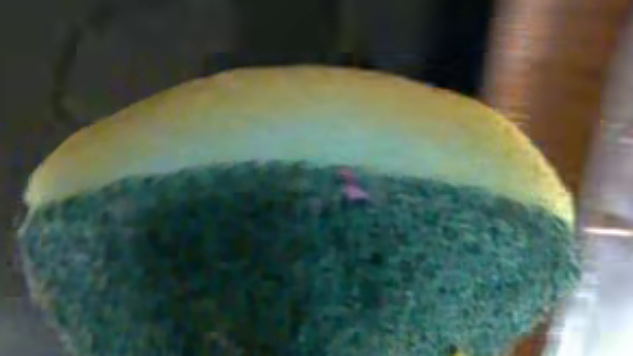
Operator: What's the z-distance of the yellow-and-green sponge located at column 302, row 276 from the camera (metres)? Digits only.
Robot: 0.070
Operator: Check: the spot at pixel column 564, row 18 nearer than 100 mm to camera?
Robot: nope
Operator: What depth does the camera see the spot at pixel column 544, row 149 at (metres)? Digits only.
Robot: 0.216
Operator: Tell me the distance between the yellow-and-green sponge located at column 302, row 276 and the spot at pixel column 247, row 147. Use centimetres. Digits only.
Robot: 1.4
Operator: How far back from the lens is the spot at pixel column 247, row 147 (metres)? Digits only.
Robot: 0.071
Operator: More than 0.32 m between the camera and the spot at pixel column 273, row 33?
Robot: nope
